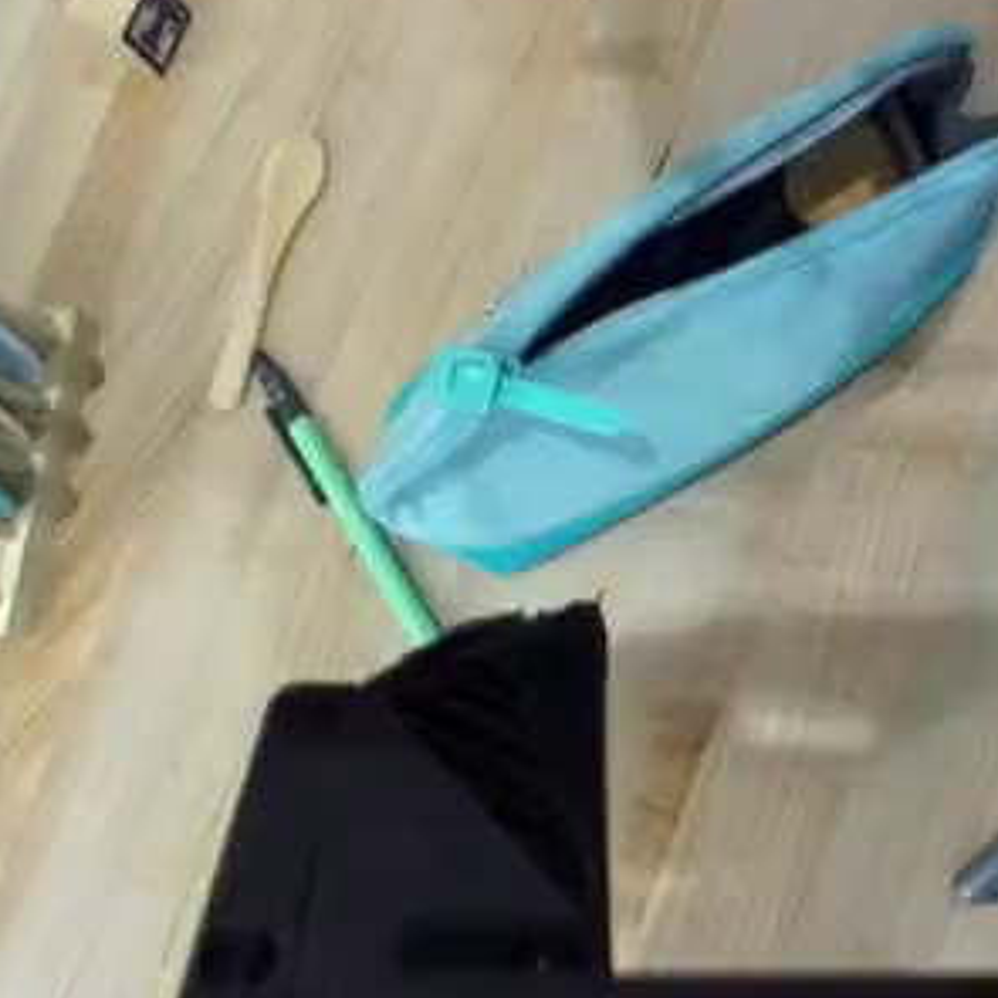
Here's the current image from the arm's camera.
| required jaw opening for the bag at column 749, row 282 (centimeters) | 8.3 |
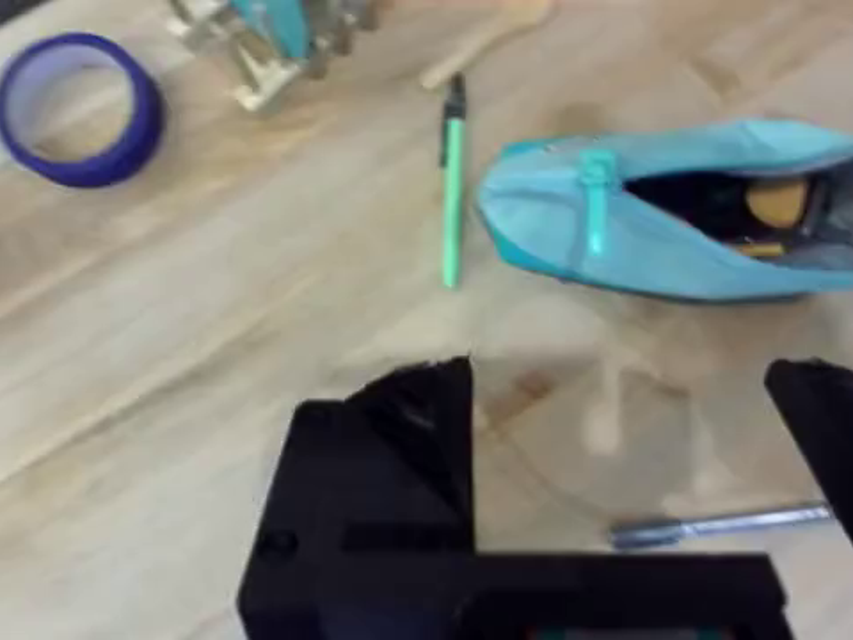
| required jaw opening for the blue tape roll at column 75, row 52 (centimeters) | 10.2 |
